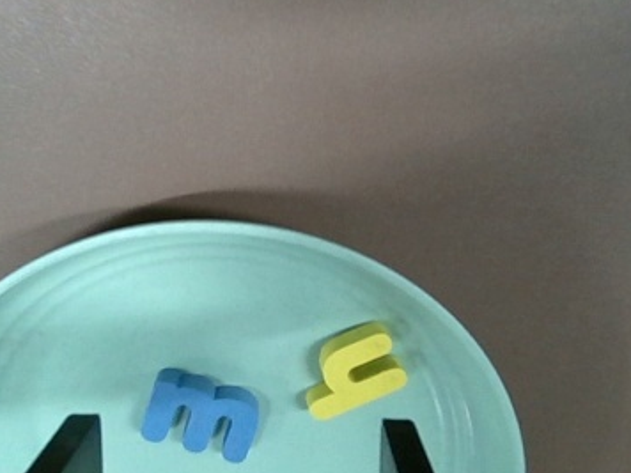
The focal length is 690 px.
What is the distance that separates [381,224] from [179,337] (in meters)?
0.075

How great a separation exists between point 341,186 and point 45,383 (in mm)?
118

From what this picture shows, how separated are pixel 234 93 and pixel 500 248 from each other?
0.323 ft

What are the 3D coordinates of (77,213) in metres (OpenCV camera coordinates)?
(-0.074, -0.007, 0.210)

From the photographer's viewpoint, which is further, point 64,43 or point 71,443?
point 64,43

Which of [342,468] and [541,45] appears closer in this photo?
[541,45]

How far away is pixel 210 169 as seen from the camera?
208 millimetres

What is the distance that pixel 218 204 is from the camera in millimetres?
212

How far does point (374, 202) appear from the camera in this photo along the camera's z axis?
0.216m

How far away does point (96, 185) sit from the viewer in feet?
0.678

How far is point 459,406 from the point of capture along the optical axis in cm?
23.0

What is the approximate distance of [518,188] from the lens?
0.218m

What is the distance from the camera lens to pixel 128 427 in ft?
0.769

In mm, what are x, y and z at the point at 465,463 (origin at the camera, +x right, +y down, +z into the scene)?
(51, 77, 239)

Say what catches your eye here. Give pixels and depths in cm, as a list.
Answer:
- green plate (66,328): 21.8 cm

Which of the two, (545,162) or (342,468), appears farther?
(342,468)

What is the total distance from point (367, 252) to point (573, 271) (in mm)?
69

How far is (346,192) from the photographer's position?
0.701 feet
